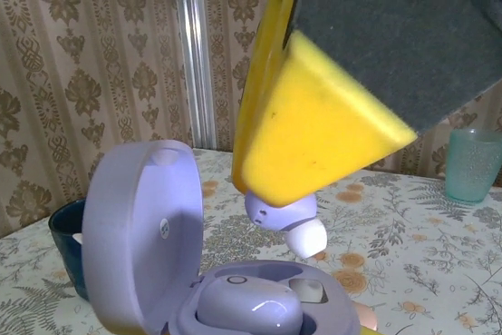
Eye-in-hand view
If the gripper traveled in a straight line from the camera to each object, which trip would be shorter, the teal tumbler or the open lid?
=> The open lid
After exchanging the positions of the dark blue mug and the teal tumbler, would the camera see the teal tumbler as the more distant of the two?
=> No
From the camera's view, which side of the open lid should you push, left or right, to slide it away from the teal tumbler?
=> Right
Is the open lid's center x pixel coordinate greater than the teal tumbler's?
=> No
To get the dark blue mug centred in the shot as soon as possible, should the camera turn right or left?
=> Left
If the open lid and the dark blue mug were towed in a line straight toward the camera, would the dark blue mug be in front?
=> No
